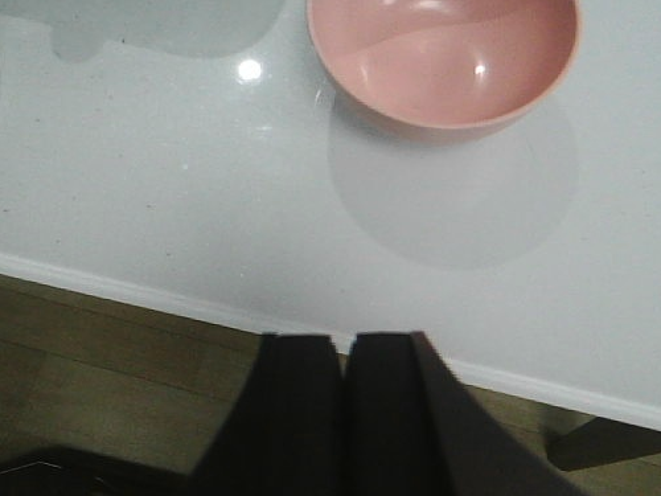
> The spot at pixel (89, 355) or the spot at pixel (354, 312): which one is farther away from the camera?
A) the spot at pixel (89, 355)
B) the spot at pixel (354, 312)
A) the spot at pixel (89, 355)
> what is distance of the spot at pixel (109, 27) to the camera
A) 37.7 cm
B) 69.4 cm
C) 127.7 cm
A) 37.7 cm
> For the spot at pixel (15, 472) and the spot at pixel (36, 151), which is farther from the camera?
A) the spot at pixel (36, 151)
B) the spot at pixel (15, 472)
B) the spot at pixel (15, 472)
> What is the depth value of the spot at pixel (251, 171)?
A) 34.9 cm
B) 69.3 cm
A) 34.9 cm
